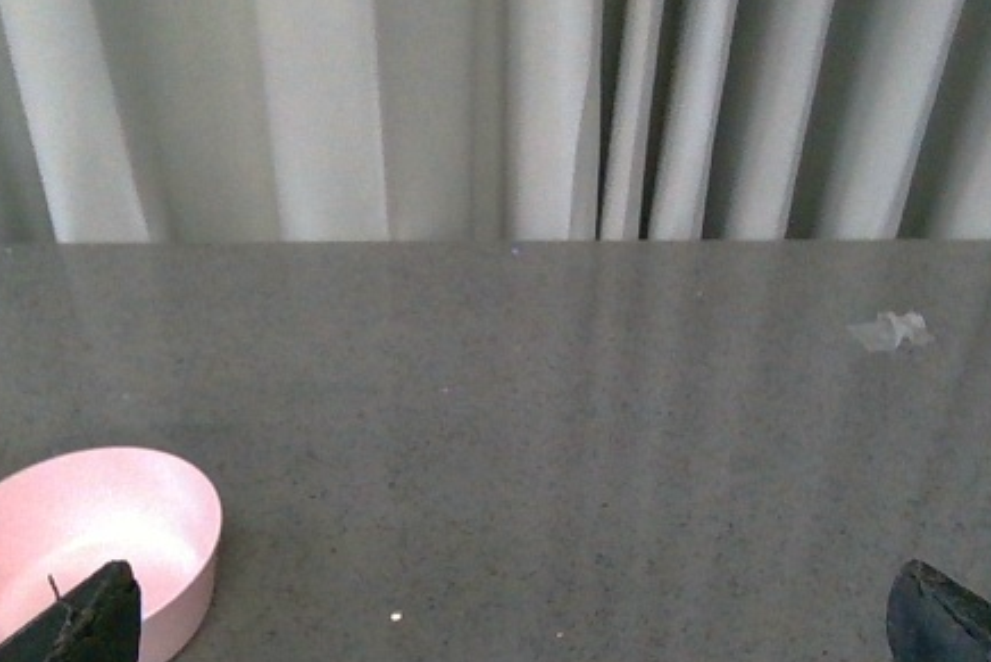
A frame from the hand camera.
Looking at the gripper, is the bowl at (78, 510) off to its left or its right? Answer in a sentence. Aligning the TCP with the bowl at (78, 510) requires a shift to the left.
how far forward must the claw go to be level with the bowl at (78, 510)
Answer in a sentence. The axial distance from the jaws to the bowl at (78, 510) is 26.2 centimetres.
